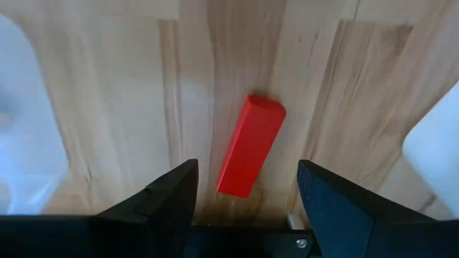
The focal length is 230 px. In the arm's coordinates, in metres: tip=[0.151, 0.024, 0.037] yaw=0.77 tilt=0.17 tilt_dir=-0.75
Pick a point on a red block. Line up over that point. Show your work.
Red block: at (262, 115)
Spot straight below the gripper: (246, 125)
Gap right in the picture ≈ 0.009 m
Gap up in the picture ≈ 0.007 m
Picture right, in the arm's axes = (cos(yaw), sin(yaw)) = (cos(0.77), sin(0.77)) = (0.718, 0.696)
Picture up, in the arm's axes = (-sin(yaw), cos(yaw)) = (-0.696, 0.718)
Move = gap right · picture right + gap up · picture up = 0.009 · (0.718, 0.696) + 0.007 · (-0.696, 0.718) = (0.002, 0.011) m
Target = tip + move = (0.151, 0.024) + (0.002, 0.011) = (0.153, 0.035) m
Distance to move = √(0.002² + 0.011²) = 0.011 m
Lined up before the move (within 0.02 m)? 0.011 < 0.02, so yes
